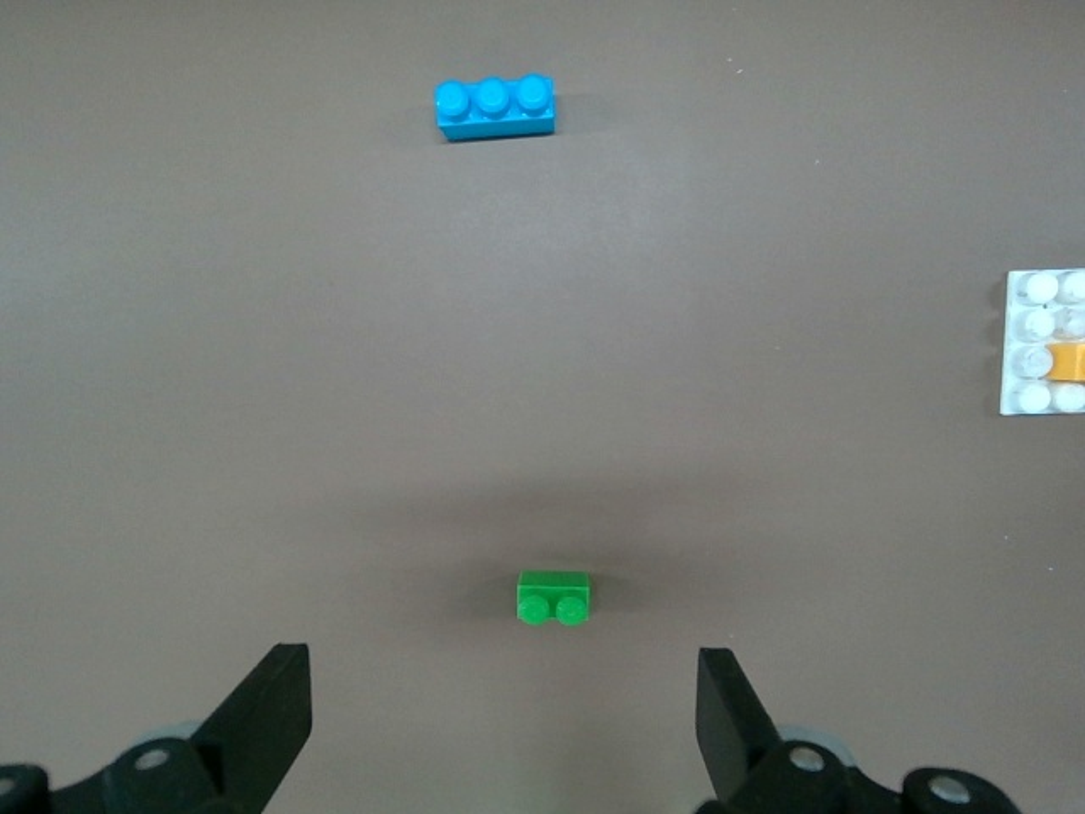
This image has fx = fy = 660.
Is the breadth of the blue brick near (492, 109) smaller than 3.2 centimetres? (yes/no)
no
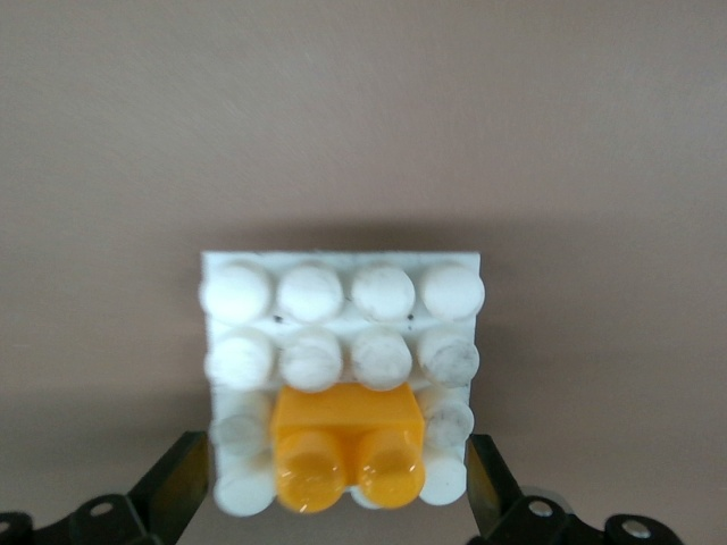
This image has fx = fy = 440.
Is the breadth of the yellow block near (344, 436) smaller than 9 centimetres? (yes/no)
yes
